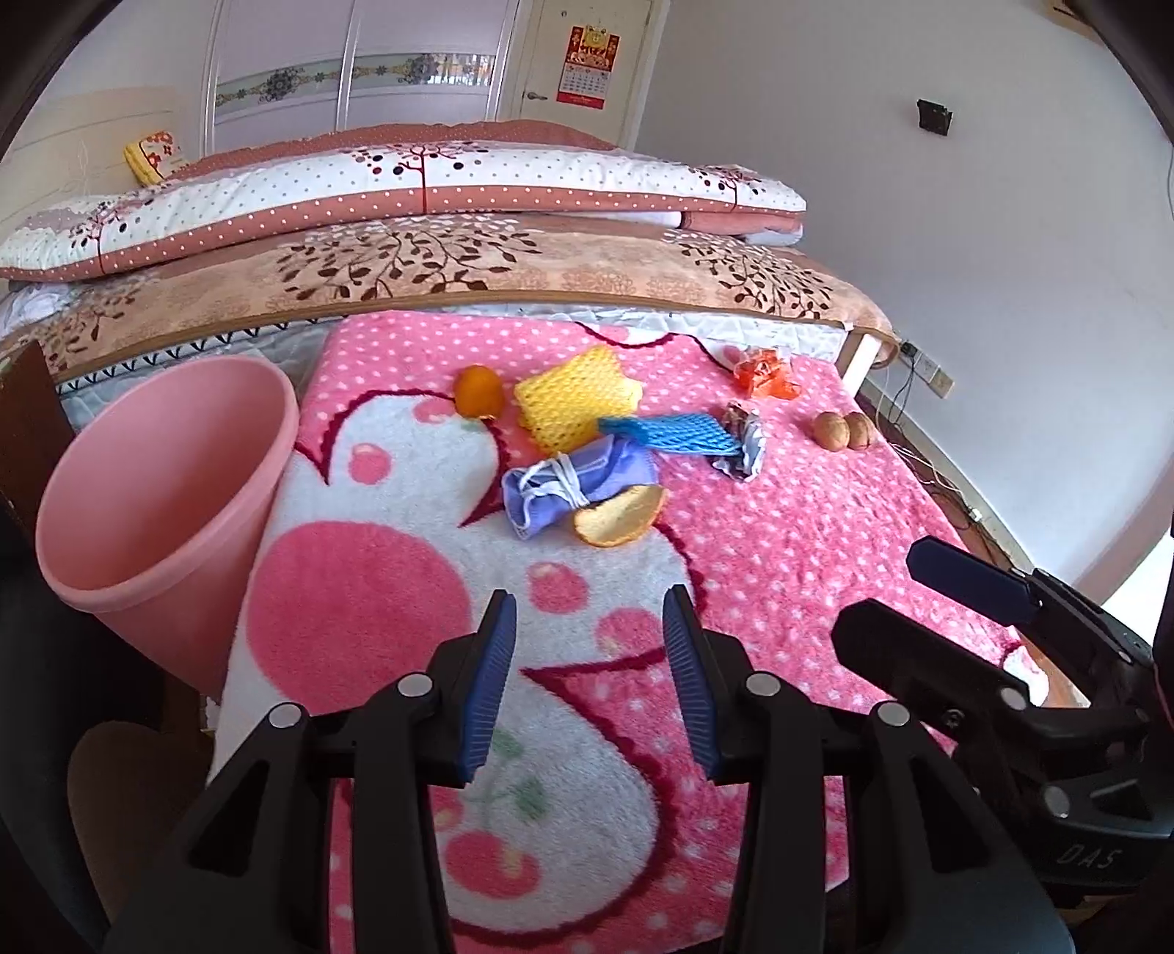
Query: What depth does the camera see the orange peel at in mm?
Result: about 246 mm
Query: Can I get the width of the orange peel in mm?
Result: about 28 mm
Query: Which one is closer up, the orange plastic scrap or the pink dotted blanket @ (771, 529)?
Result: the pink dotted blanket
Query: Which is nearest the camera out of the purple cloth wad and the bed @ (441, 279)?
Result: the purple cloth wad
